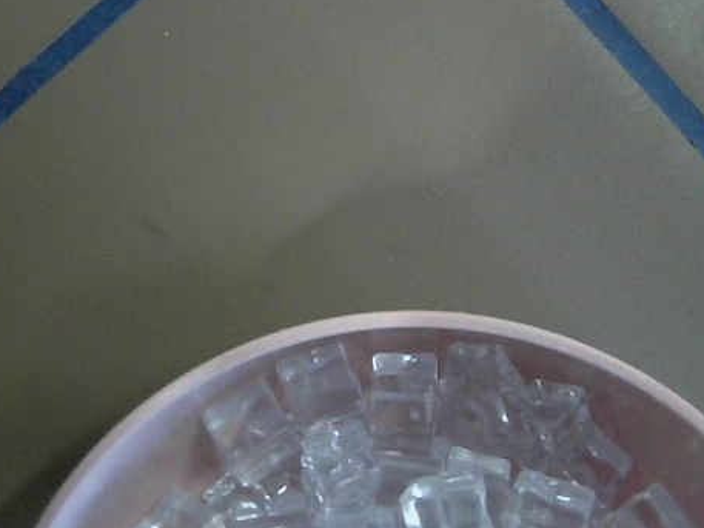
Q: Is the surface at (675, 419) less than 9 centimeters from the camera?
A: no
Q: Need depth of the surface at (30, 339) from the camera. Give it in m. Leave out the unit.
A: 0.269
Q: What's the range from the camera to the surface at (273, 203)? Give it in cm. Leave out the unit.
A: 26.2
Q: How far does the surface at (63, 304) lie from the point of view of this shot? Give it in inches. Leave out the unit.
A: 10.5
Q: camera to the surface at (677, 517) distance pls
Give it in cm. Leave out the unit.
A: 20.6
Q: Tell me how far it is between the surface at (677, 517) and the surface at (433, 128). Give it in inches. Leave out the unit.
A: 5.8
